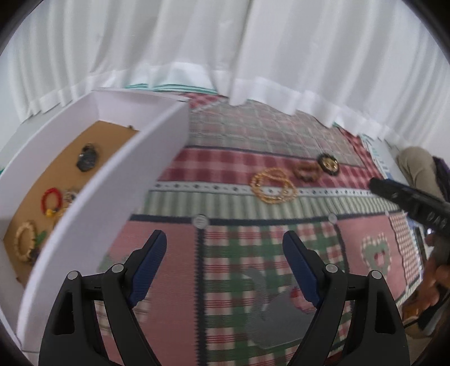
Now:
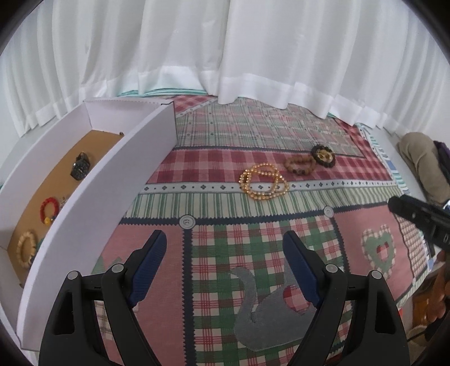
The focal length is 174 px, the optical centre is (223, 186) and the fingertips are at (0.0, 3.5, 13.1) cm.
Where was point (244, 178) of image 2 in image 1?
[256, 181]
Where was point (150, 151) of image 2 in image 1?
[164, 147]
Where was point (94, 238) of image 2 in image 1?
[103, 235]
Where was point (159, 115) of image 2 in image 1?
[176, 111]
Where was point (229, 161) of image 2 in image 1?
[241, 163]
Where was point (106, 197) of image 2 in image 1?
[119, 193]
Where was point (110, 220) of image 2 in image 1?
[119, 216]
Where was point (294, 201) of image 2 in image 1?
[302, 206]
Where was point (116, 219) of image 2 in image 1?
[125, 215]
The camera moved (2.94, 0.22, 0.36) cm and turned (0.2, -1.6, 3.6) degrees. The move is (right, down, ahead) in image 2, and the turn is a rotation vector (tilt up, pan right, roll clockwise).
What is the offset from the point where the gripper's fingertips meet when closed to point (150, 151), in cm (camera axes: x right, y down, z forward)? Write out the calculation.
Same point in image 1: (164, 147)
Lens distortion: too large to triangulate
Depth by eye ≈ 26.6 cm
Right of the camera ≈ -12.1 cm
Down from the camera ≈ -5.9 cm
From the fingertips = (right, down, depth) - fingertips = (-12.1, -5.9, 26.6) - (0.0, 3.5, 13.1) = (-12.1, -9.4, 13.5) cm
If I closed now, would that point be between the fingertips? no
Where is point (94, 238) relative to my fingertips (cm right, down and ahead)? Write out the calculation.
Same point in image 1: (103, 235)
Lens distortion: too large to triangulate
Depth by eye ≈ 18.0 cm
Right of the camera ≈ -17.5 cm
Down from the camera ≈ 7.1 cm
From the fingertips = (right, down, depth) - fingertips = (-17.5, 7.1, 18.0) - (0.0, 3.5, 13.1) = (-17.5, 3.6, 4.9) cm
If I closed now, would that point be between the fingertips? no
